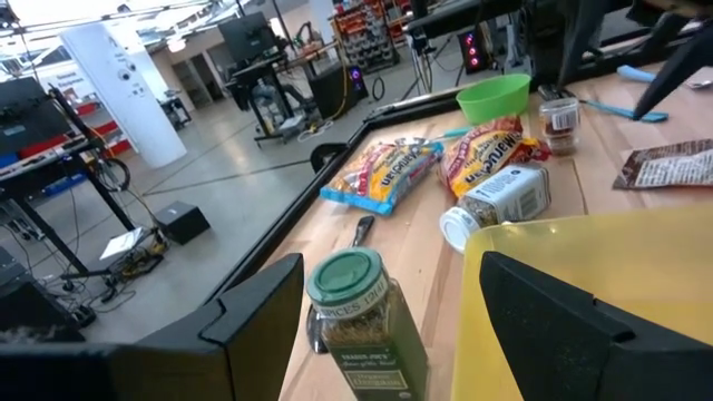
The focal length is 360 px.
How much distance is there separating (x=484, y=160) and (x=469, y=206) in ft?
0.252

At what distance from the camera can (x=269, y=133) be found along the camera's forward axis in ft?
16.186

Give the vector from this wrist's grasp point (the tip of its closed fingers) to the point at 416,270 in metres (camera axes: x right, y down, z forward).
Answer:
(0.044, 0.044, 0.237)

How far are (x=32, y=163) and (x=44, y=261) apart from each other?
4.399ft

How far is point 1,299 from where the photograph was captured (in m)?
1.769

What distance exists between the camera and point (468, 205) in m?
0.328

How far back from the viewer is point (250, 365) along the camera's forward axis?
6.9cm

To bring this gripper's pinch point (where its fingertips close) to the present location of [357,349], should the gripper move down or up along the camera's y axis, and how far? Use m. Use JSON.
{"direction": "down", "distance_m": 0.064}

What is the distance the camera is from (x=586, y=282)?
9.81 inches

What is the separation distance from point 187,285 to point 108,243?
1468 mm

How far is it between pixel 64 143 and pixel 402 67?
428.0 centimetres

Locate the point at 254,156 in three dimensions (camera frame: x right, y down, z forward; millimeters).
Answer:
(-1342, -607, 4603)

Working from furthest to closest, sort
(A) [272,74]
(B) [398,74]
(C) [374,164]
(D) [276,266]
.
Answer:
1. (B) [398,74]
2. (A) [272,74]
3. (C) [374,164]
4. (D) [276,266]

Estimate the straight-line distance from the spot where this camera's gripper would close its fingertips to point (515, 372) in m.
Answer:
0.042

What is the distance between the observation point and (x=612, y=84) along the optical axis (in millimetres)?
553

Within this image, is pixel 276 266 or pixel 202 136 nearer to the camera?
pixel 276 266

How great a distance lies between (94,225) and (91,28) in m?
2.488

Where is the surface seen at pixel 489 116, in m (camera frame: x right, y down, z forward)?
(0.207, -0.140, 0.573)

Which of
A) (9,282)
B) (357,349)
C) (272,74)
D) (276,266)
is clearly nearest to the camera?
(276,266)

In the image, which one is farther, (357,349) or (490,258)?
(357,349)

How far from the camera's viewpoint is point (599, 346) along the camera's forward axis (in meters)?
0.060

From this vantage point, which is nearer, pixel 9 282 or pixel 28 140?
pixel 9 282

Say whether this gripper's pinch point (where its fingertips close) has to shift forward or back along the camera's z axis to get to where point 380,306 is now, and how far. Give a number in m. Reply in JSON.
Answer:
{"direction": "forward", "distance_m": 0.090}

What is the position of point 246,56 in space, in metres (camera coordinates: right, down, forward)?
(-1.295, -1.695, 4.116)

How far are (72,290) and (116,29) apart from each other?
378.7 cm

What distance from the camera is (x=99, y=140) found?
2811mm

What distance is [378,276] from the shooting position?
0.198 metres
